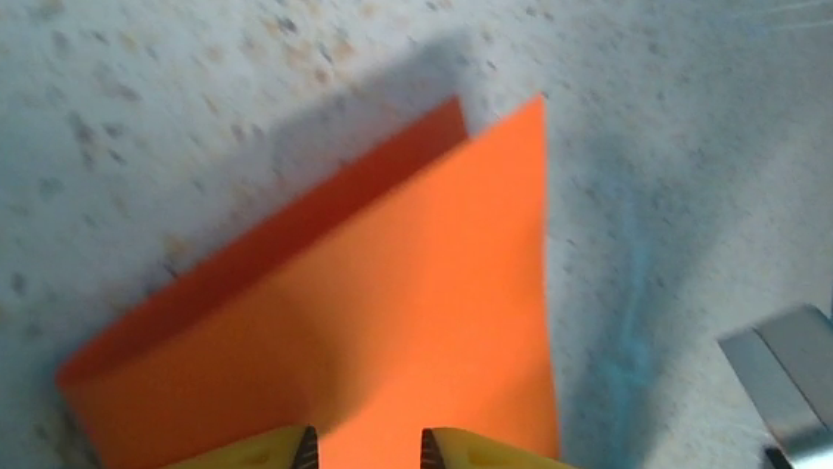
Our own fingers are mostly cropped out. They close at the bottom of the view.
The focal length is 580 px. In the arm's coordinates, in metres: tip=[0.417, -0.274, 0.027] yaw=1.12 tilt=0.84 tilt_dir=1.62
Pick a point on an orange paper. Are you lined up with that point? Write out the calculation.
Orange paper: at (392, 319)
Where the gripper would land if it went straight down: (314, 428)
Error right in the picture ≈ 0.019 m
Error up in the picture ≈ 0.017 m
Picture right, in the arm's axes = (cos(yaw), sin(yaw)) = (cos(1.12), sin(1.12)) = (0.436, 0.900)
Picture up, in the arm's axes = (-sin(yaw), cos(yaw)) = (-0.900, 0.436)
Move = error right · picture right + error up · picture up = 0.019 · (0.436, 0.900) + 0.017 · (-0.900, 0.436) = (-0.007, 0.025) m
Target = tip + move = (0.417, -0.274) + (-0.007, 0.025) = (0.410, -0.249) m
Length of the move = √((-0.007)² + 0.025²) = 0.026 m
Lined up (within 0.02 m)? 0.026 ≥ 0.02, so no
